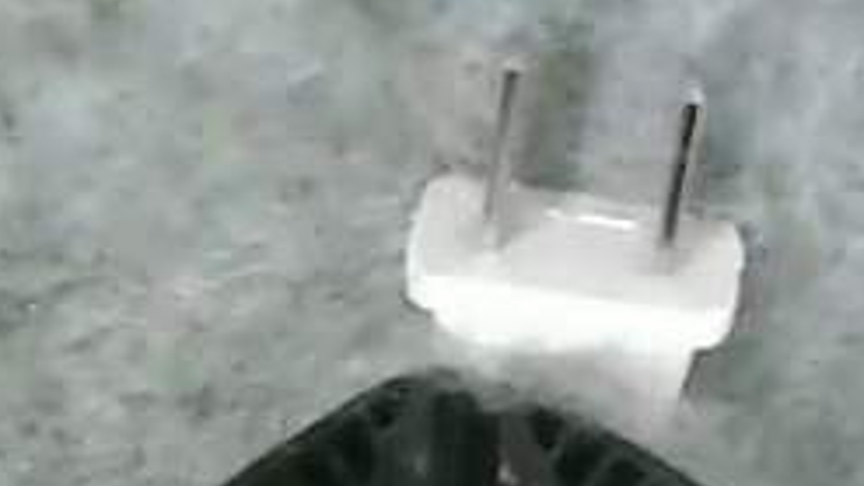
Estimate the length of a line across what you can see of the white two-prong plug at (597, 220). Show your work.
Actual size ≈ 2.5 cm
Opposite edges: (439, 179), (743, 259)
Size in pixels = √((743 - 439)² + (259 - 179)²) = 314 px
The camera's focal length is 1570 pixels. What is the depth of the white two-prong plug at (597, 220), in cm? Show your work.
Depth = focal length × actual size / size in pixels = 1570 × 2.5 / 314 = 12.5 cm
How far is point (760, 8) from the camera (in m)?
0.118
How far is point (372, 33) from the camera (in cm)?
11.9
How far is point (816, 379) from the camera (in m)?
0.133
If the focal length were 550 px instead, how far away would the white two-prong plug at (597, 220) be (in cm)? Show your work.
Depth = focal length × actual size / size in pixels = 550 × 2.5 / 314 = 4.4 cm
